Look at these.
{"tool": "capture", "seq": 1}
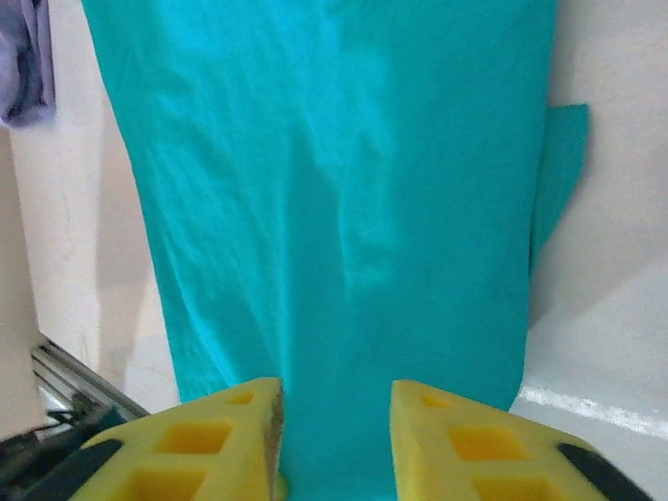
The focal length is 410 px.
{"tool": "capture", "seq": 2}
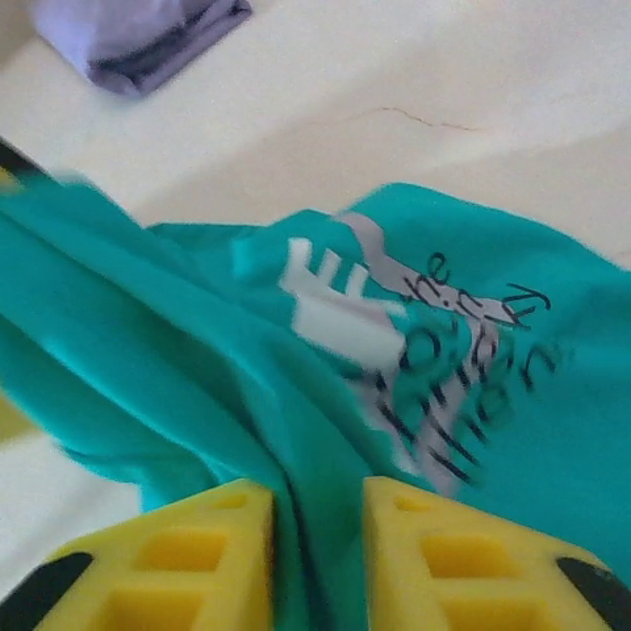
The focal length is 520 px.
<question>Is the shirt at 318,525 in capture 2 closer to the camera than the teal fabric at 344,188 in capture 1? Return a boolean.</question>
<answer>true</answer>
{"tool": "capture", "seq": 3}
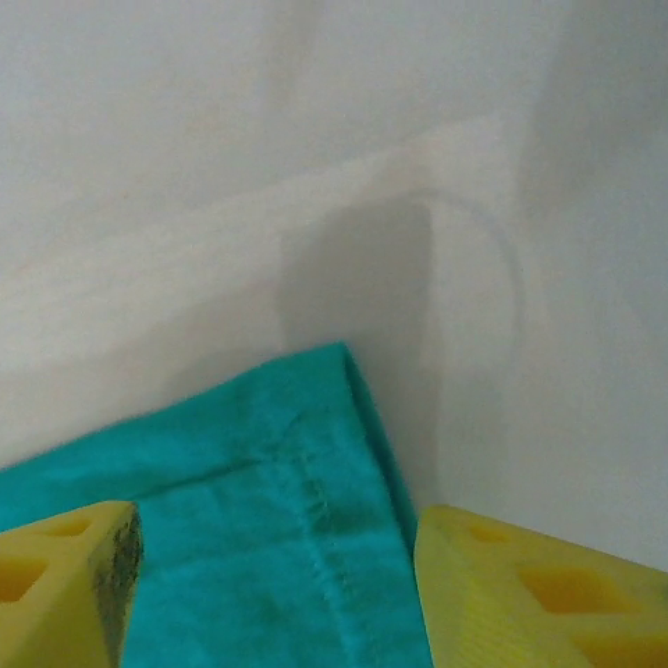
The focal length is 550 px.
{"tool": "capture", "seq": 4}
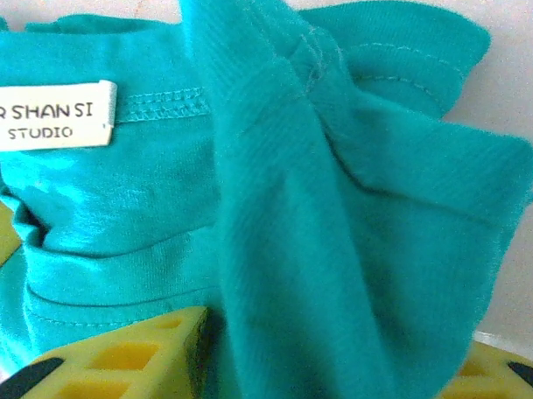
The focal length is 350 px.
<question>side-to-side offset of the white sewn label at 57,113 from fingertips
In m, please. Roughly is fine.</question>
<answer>left 0.07</answer>
